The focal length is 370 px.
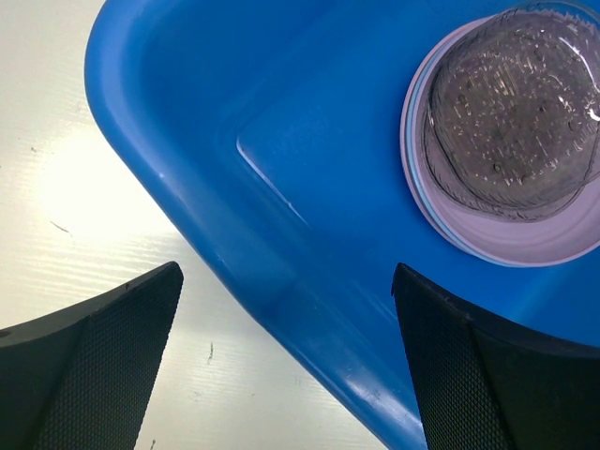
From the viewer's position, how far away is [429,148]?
28.4cm

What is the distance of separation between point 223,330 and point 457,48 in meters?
0.283

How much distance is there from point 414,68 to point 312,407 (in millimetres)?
297

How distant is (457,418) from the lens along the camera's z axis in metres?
0.087

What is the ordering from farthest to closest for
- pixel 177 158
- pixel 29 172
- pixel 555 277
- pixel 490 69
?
pixel 555 277
pixel 490 69
pixel 29 172
pixel 177 158

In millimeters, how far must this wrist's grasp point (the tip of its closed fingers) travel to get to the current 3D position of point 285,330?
27

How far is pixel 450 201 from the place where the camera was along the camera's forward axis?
11.26 inches

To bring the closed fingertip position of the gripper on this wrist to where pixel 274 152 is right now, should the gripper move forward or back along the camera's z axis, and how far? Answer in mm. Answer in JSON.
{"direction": "forward", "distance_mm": 138}

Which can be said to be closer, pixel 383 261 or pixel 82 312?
pixel 82 312

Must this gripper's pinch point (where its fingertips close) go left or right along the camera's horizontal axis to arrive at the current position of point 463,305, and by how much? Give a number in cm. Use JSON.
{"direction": "right", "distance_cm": 5.0}

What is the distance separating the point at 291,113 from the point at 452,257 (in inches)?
7.20

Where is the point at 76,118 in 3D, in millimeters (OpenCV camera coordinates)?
(-162, -80, 264)

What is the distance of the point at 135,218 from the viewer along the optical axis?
0.905 ft

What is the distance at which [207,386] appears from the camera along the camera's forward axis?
29.3 cm

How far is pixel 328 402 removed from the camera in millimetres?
312

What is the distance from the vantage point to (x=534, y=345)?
0.228 feet

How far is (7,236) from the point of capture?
0.261 metres

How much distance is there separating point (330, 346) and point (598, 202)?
28.0cm

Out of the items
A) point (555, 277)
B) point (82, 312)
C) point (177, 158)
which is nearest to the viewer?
point (82, 312)

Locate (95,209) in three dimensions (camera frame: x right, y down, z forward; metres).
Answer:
(-0.151, -0.014, 0.270)

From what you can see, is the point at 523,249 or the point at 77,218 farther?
the point at 523,249

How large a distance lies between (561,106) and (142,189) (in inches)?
13.44

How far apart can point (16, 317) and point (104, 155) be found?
134 mm

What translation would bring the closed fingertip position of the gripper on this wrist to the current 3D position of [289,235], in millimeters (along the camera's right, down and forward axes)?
(-2, -11, 141)

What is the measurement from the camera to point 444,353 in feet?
0.310

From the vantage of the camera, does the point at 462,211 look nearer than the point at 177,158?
No

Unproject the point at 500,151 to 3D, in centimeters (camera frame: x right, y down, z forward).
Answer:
(16.3, -6.3, 29.7)
